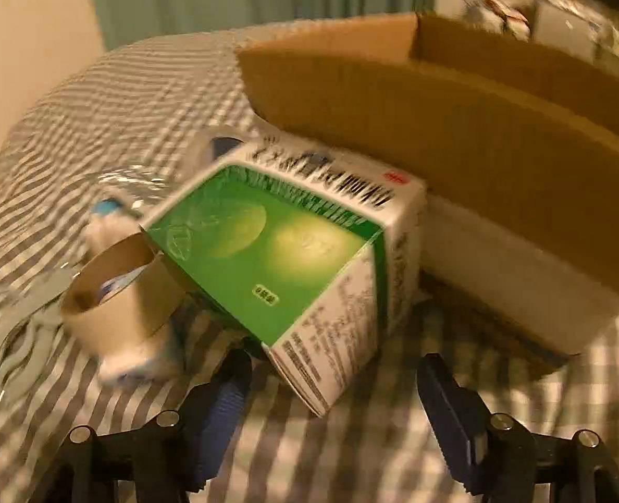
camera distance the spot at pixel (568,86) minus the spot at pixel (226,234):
5.7 centimeters
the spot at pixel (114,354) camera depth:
14.0 centimeters
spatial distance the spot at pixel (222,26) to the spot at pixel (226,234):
139.2 centimeters
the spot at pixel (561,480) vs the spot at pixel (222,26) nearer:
The spot at pixel (561,480)
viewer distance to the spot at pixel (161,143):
28.6 centimeters
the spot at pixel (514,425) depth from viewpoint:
6.3 centimeters
